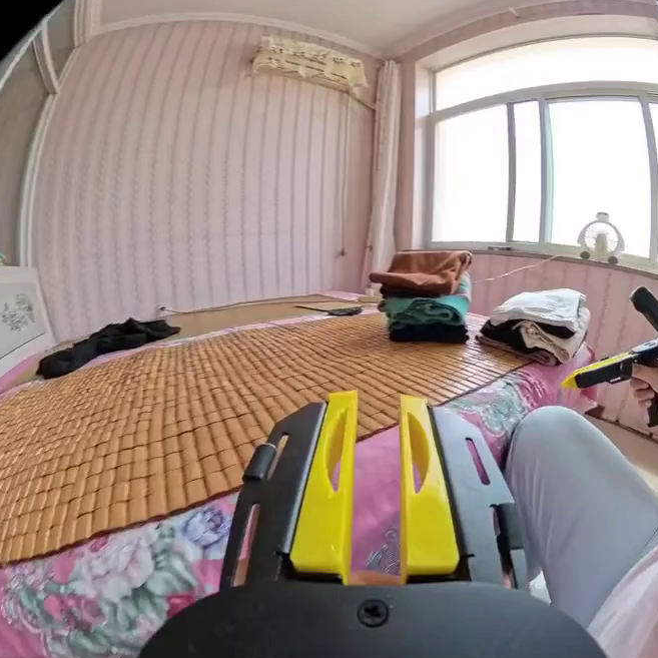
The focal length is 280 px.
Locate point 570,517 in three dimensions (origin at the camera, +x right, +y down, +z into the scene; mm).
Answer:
(401, 302, 277)

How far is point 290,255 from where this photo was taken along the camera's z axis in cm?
271.9

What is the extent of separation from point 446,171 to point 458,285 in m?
2.097

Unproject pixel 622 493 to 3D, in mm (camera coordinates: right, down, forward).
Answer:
(474, 244, 230)

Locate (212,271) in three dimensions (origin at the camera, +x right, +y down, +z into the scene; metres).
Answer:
(-1.009, -0.517, 2.387)

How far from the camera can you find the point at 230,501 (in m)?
0.336

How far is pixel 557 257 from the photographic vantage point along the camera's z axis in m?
1.480

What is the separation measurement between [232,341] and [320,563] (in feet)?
4.123

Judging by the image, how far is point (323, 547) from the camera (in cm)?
5.5

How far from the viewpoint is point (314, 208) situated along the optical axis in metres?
2.723

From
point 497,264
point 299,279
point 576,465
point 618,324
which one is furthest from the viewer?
point 299,279

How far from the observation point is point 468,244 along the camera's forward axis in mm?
2211

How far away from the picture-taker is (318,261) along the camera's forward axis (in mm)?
2870

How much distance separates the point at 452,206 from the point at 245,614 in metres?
2.919

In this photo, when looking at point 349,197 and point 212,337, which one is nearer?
point 212,337

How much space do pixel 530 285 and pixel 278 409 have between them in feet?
6.352

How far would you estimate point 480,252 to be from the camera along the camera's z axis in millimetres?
2036

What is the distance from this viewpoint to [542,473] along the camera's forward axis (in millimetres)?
382

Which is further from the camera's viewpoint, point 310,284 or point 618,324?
point 310,284

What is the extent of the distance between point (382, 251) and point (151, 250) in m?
2.088

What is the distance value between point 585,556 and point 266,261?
2771 millimetres

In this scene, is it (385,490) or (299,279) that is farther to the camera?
(299,279)

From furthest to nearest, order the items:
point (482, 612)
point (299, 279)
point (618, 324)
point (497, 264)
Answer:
point (299, 279)
point (497, 264)
point (618, 324)
point (482, 612)
